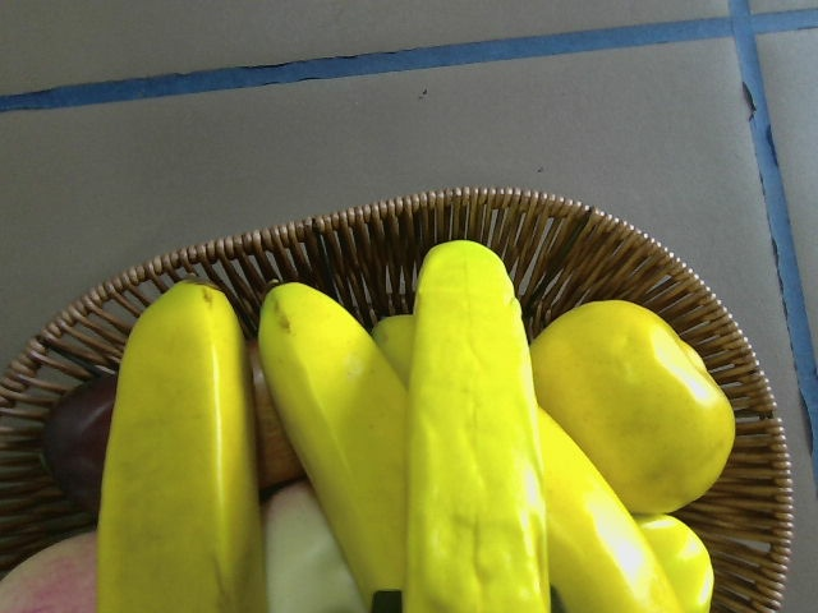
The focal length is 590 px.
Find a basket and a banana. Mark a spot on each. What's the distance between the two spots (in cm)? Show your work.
Basket: at (569, 254), depth: about 24.2 cm
Banana: at (180, 548), depth: about 15.5 cm
Difference across the image: about 15.1 cm
Depth difference = 24.2 - 15.5 = 8.7 cm
Distance = sqrt(difference across the image^2 + depth difference^2) = sqrt(15.1^2 + 8.7^2) = 17.4 cm
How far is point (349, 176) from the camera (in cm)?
27.1
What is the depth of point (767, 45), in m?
0.285
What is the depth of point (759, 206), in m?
0.279
